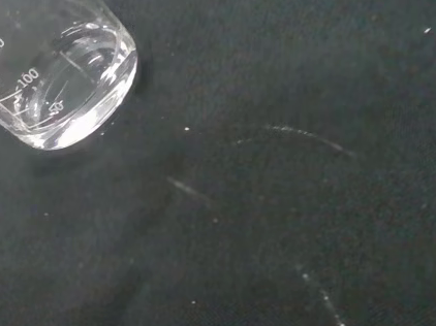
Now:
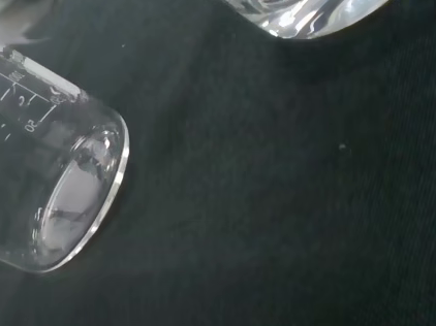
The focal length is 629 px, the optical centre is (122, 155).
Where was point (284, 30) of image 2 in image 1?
[33, 144]
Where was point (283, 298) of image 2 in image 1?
[7, 288]
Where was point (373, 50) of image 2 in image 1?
[71, 164]
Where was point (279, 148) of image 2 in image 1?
[20, 208]
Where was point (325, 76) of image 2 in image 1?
[48, 172]
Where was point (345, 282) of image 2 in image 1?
[36, 281]
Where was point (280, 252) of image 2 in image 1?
[10, 265]
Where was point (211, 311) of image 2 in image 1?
out of view
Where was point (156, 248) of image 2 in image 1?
out of view
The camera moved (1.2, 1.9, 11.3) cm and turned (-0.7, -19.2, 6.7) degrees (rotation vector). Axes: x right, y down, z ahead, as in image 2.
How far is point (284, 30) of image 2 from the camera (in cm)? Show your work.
Match in image 1: (33, 144)
Lens distortion: small
Without the rotation = (33, 144) rotated by (0.7, 19.2, -6.7) degrees = (244, 134)
Parallax in y = 134 − 30 = 104 px
Pixels from centre = 134 − 155 = -21 px
Depth = (focal length × move down − pixels from centre × move ahead) ÷ parallax = (629 × 1.9 − (-21) × 11.3) ÷ 104 = (1195.1 − (-237.3)) ÷ 104 = 1432.4 ÷ 104 = 13.8 cm
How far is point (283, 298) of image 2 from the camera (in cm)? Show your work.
Match in image 1: (7, 288)
Lens distortion: small
Without the rotation = (7, 288) rotated by (0.7, 19.2, -6.7) degrees = (235, 280)
Parallax in x = 235 − 283 = -48 px
Pixels from centre = 235 − 122 = 113 px
Depth = (focal length × move right − pixels from centre × move ahead) ÷ parallax = (629 × 1.2 − 113 × 11.3) ÷ (-48) = (754.8 − 1276.9) ÷ (-48) = -522.1 ÷ (-48) = 10.9 cm
